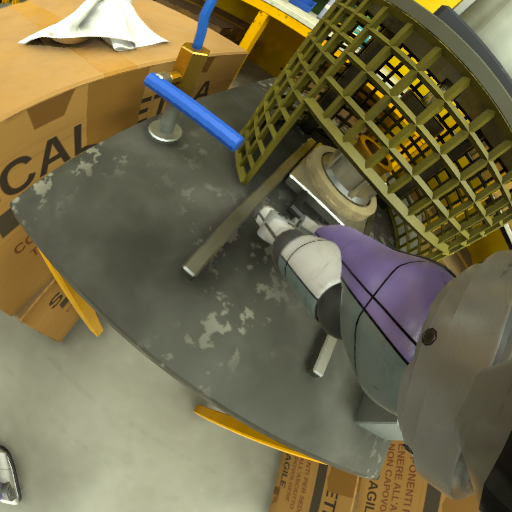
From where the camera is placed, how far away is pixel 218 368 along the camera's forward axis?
168mm

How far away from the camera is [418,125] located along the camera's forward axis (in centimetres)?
11.7

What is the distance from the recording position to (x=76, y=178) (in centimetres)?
17.0

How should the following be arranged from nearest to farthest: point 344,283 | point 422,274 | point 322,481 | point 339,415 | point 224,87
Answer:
point 422,274 < point 344,283 < point 339,415 < point 224,87 < point 322,481

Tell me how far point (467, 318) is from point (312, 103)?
17.3 cm

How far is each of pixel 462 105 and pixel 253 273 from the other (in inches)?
13.43

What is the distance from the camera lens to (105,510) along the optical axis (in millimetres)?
391

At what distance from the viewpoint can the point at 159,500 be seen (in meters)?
0.482

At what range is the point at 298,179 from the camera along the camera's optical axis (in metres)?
0.275

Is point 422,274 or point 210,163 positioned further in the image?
point 210,163

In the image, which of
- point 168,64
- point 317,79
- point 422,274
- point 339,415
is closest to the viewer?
point 422,274

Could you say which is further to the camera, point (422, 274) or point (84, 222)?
point (84, 222)

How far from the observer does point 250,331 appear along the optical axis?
19.2 cm

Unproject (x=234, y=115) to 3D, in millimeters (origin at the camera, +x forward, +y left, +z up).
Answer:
(302, 28, 180)

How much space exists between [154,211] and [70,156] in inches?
5.84

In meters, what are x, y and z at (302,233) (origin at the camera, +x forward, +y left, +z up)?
(0.124, -0.022, 0.011)

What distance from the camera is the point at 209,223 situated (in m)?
0.215

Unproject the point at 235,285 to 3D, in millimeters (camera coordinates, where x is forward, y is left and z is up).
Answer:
(203, 16, -23)

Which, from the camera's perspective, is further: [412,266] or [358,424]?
[358,424]

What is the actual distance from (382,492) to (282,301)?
0.579m

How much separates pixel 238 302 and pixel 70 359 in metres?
0.667

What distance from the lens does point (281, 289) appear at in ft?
0.729

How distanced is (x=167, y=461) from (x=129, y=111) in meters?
0.826
